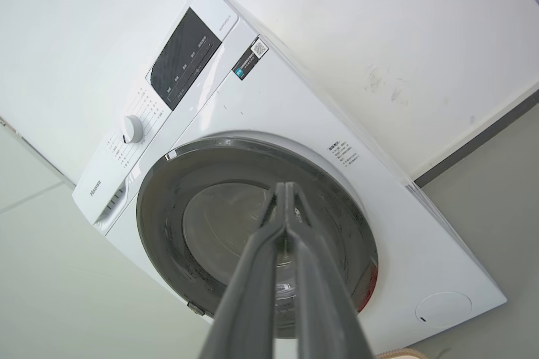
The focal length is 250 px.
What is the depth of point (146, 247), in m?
0.54
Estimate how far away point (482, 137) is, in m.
0.90
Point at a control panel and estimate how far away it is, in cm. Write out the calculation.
Position in the image: (183, 57)
Endpoints: (157, 93), (205, 24)
Size in the image = √((205 - 157)² + (93 - 24)²) = 84 px
Real size ≈ 14.9 cm
Distance = focal length · real size / size in the image = 250 · 14.9 / 84 = 44.3 cm
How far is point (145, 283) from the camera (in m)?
1.24
